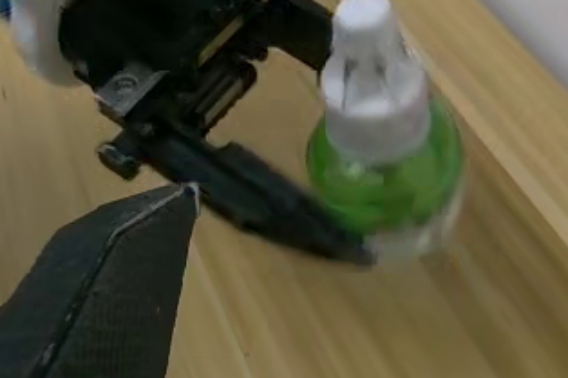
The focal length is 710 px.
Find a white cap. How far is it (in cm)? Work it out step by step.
Location: (373, 82)
Edges: (320, 84), (424, 72)
Size in pixels = √((424 - 320)² + (84 - 72)²) = 105 px
True size ≈ 2.9 cm
Depth = focal length × true size / size in pixels = 710 × 2.9 / 105 = 19.6 cm
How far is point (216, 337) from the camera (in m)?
0.266
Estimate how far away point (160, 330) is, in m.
0.087
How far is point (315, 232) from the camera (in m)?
0.193
